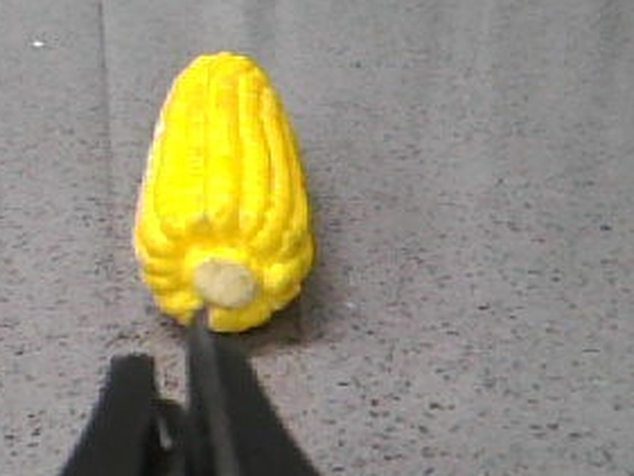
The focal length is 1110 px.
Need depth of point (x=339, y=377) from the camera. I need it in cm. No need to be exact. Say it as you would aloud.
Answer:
thirty-one centimetres
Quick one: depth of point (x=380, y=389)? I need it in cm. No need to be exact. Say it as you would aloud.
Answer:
thirty centimetres
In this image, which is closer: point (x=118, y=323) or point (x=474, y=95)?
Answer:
point (x=118, y=323)
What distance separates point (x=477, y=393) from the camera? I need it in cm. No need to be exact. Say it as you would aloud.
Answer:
thirty centimetres
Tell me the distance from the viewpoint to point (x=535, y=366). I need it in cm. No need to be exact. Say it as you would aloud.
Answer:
thirty-two centimetres
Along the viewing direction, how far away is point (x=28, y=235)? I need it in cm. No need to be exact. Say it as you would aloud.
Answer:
thirty-seven centimetres
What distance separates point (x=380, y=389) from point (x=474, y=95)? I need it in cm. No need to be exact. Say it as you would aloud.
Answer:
twenty-four centimetres
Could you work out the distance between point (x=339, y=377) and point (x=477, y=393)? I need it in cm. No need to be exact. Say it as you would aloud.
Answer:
four centimetres
